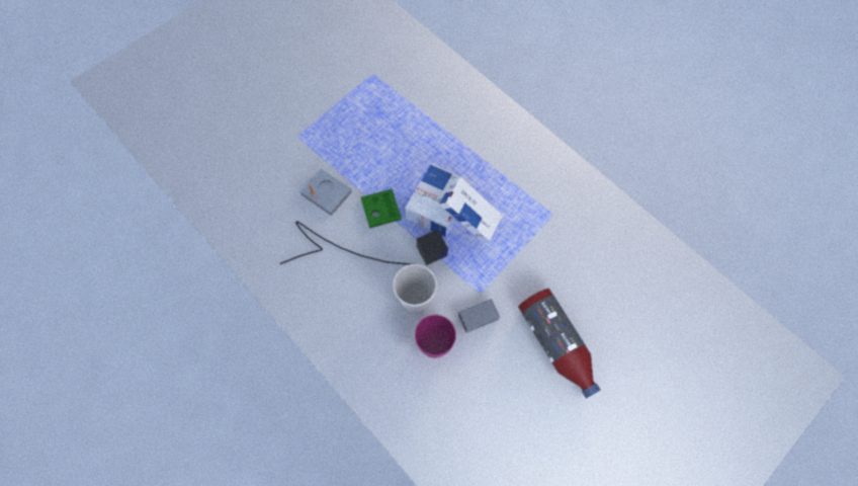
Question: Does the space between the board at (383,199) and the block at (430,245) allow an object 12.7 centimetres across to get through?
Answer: no

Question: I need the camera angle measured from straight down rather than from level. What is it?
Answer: about 23 deg

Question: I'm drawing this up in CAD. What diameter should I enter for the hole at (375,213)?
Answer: about 1.6 centimetres

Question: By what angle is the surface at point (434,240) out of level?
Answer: about 0 deg

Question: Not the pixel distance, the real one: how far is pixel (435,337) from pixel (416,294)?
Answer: about 8.9 centimetres

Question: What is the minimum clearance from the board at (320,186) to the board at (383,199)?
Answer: about 2.4 centimetres

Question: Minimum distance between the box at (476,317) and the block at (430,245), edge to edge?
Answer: about 11.3 centimetres

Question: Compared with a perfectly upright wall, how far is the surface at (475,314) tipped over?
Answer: about 90 deg

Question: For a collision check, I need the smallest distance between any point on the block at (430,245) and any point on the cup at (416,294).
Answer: about 3.3 centimetres

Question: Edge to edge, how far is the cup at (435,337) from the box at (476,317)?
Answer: about 2.6 centimetres

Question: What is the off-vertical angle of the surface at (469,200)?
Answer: about 53 deg

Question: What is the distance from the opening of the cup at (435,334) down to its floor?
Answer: about 5.4 centimetres

